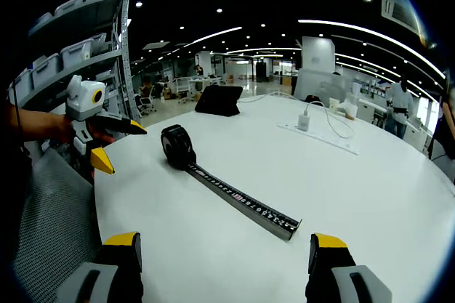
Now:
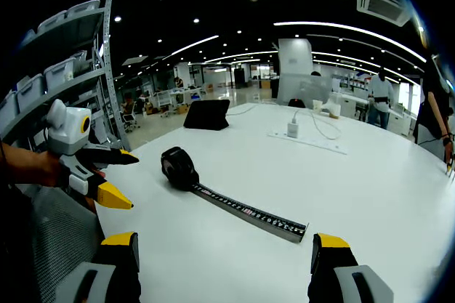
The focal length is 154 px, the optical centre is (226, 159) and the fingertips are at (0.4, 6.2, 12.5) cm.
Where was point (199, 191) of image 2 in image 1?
[194, 171]
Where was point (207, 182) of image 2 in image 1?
[204, 163]
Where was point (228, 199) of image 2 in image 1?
[220, 182]
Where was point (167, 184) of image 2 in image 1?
[164, 162]
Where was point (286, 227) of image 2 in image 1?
[276, 220]
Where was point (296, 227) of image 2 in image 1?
[288, 222]
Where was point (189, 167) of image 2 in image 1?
[186, 145]
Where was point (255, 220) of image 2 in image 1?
[244, 207]
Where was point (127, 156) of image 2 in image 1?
[135, 127]
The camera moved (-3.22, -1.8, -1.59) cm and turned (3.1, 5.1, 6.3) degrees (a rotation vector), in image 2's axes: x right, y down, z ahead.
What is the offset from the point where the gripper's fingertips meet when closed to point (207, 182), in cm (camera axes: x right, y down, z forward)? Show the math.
Match in image 1: (204, 163)
Lens distortion: small
Without the rotation = (204, 163) rotated by (-3.1, -5.1, -6.3) degrees = (191, 175)
Shift in x = 191 - 207 = -16 px
Pixels from centre = 191 - 226 = -35 px
Depth = (focal length * move right - pixels from centre * move ahead) / shift = (154 * (-3.22) - (-35) * (-1.59)) / (-16) = (-495.88 - 55.65) / (-16) = -551.53 / (-16) = 34.5 cm
Right of the camera: about -4.2 cm
Down from the camera: about 5.0 cm
Offset = (right, down, depth) - fingertips = (-4.2, 5.0, 34.5) - (0.4, 6.2, 12.5) = (-4.6, -1.2, 22.0) cm
Would the fingertips close on that exact spot? no
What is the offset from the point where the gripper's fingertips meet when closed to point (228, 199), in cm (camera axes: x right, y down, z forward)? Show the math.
Match in image 1: (220, 182)
Lens distortion: small
Without the rotation = (220, 182) rotated by (-3.1, -5.1, -6.3) degrees = (209, 192)
Shift in x = 209 - 228 = -19 px
Pixels from centre = 209 - 226 = -17 px
Depth = (focal length * move right - pixels from centre * move ahead) / shift = (154 * (-3.22) - (-17) * (-1.59)) / (-19) = (-495.88 - 27.03) / (-19) = -522.91 / (-19) = 27.5 cm
Right of the camera: about 0.5 cm
Down from the camera: about 7.2 cm
Offset = (right, down, depth) - fingertips = (0.5, 7.2, 27.5) - (0.4, 6.2, 12.5) = (0.1, 1.0, 15.0) cm
Would the fingertips close on that exact spot? no
